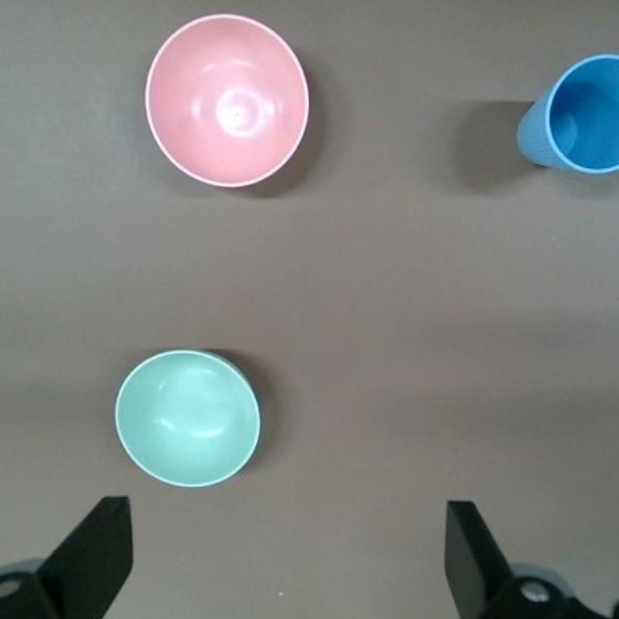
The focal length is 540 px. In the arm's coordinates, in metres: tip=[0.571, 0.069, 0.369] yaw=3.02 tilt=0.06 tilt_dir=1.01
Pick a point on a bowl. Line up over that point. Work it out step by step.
Bowl: at (228, 98)
Spot straight below the gripper: (323, 313)
Offset right in the picture ≈ -0.083 m
Offset up in the picture ≈ 0.199 m
Picture right, in the arm's axes = (cos(yaw), sin(yaw)) = (cos(3.02), sin(3.02)) = (-0.993, 0.121)
Picture up, in the arm's axes = (-sin(yaw), cos(yaw)) = (-0.121, -0.993)
Move = offset right · picture right + offset up · picture up = -0.083 · (-0.993, 0.121) + 0.199 · (-0.121, -0.993) = (0.058, -0.208) m
New position = tip + move = (0.571, 0.069) + (0.058, -0.208) = (0.629, -0.139) m
Distance to move = √(0.058² + (-0.208)²) = 0.216 m
Lined up before moving (within 0.02 m)? 0.216 ≥ 0.02, so no
